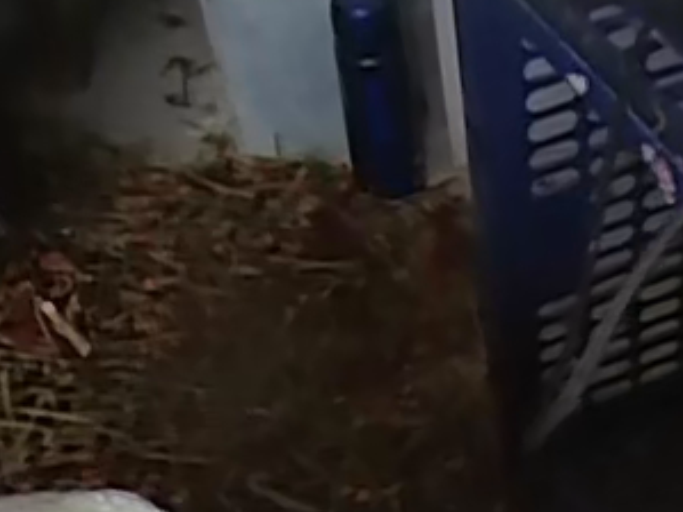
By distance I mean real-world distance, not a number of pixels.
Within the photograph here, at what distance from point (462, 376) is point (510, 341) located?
195mm

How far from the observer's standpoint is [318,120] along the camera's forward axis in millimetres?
1349

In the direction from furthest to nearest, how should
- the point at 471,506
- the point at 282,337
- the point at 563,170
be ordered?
the point at 282,337 → the point at 471,506 → the point at 563,170

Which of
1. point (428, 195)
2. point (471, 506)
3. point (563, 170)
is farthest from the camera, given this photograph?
point (428, 195)

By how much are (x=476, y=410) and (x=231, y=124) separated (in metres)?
0.464

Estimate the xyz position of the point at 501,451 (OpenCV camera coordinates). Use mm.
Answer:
(127, 155, 1016)

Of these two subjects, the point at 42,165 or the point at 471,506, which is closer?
the point at 471,506

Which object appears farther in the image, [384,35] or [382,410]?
[384,35]

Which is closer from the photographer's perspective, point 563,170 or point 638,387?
point 563,170

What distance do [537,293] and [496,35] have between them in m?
0.203

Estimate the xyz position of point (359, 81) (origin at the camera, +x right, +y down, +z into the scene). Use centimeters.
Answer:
(1.7, -16.3, 120.7)

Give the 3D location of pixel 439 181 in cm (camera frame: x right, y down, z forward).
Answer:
(10.1, -7.6, 132.8)

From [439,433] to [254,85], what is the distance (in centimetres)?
41.8

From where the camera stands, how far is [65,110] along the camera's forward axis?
1.408 m

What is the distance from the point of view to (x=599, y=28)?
67.7cm

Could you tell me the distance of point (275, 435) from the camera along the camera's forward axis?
3.526 feet

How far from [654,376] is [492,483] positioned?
158 mm

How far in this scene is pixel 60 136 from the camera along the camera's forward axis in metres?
1.363

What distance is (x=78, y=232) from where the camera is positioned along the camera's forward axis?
1282 mm

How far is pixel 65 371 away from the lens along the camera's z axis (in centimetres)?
112.8

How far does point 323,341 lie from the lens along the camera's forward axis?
1178 millimetres

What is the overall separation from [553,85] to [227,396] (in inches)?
18.33

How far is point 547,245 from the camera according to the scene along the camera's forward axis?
907 millimetres
